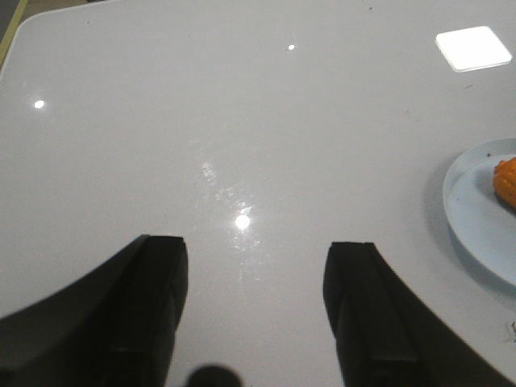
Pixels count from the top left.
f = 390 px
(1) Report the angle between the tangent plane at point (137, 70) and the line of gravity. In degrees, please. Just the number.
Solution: 90
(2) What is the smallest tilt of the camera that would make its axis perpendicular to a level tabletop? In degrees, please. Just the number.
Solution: 33
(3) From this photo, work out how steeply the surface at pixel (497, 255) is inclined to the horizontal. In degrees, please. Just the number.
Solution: 2
